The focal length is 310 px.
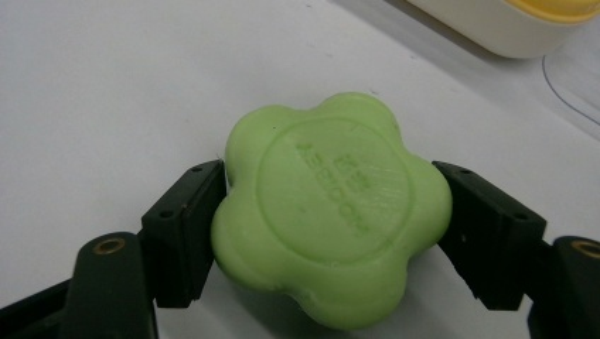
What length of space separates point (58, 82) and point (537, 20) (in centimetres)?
18.1

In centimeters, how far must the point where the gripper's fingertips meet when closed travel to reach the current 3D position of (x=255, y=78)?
5.3

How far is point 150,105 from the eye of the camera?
119 millimetres

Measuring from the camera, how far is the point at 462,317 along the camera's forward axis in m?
0.099

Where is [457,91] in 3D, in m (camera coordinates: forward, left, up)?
(0.131, -0.068, 0.033)

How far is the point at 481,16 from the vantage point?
12.1cm

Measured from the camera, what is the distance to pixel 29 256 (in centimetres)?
9.7

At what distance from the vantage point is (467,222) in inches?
3.06

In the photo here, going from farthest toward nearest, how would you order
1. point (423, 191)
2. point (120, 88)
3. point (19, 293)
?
point (120, 88)
point (19, 293)
point (423, 191)

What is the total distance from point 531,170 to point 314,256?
105 millimetres

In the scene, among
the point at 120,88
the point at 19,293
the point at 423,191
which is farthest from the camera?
the point at 120,88

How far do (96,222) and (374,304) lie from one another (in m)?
0.093

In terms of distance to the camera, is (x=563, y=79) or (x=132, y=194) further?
(x=563, y=79)

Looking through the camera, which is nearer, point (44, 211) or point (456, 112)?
point (44, 211)

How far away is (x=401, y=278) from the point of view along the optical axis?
6.3 cm

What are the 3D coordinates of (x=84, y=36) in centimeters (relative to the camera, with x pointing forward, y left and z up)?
(12.8, 9.1, 5.6)

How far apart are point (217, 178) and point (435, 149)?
0.084 m

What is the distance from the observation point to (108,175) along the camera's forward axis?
10.8 centimetres

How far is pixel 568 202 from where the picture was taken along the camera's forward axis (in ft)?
0.381

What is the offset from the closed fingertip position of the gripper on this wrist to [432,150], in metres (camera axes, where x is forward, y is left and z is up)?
(0.008, -0.043, 0.014)

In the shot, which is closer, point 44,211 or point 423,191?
point 423,191

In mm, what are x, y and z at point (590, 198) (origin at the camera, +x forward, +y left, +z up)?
(117, -112, -11)

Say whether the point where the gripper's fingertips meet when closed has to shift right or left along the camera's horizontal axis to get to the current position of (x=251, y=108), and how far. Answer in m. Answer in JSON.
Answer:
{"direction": "left", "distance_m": 0.028}

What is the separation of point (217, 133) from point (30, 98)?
0.073 metres

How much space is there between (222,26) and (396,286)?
0.411ft

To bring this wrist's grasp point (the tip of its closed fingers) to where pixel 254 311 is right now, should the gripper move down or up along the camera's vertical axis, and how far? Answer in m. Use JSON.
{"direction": "down", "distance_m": 0.038}

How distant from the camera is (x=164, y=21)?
13.4 centimetres
